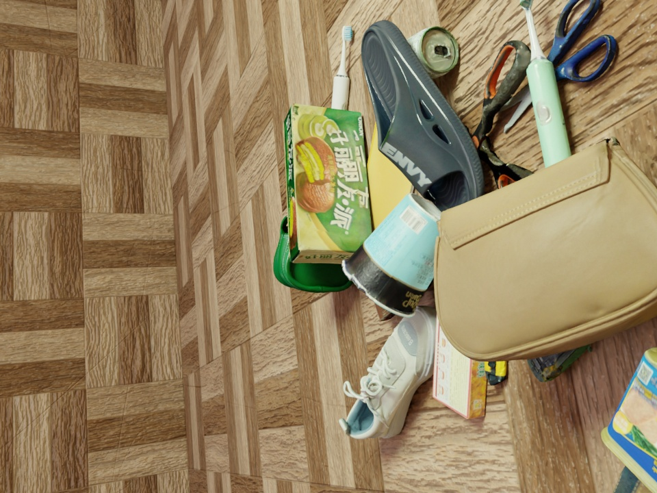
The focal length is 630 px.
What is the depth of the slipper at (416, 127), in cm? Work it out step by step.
Edge pixels: (365, 31), (476, 197)
Real size across the view ≈ 23.3 cm
Size in pixels = √((476 − 365)² + (197 − 31)²) = 200 px
Depth = focal length × real size ÷ size in pixels = 630 × 23.3 ÷ 200 = 73.4 cm
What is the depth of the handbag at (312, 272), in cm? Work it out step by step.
Edge pixels: (281, 222), (351, 285)
Real size across the view ≈ 15.0 cm
Size in pixels = √((351 − 281)² + (285 − 222)²) = 94 px
Depth = focal length × real size ÷ size in pixels = 630 × 15.0 ÷ 94 = 100.5 cm
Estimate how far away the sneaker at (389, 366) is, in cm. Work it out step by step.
Edge pixels: (429, 307), (356, 439)
Real size across the view ≈ 20.0 cm
Size in pixels = √((429 − 356)² + (439 − 307)²) = 151 px
Depth = focal length × real size ÷ size in pixels = 630 × 20.0 ÷ 151 = 83.4 cm
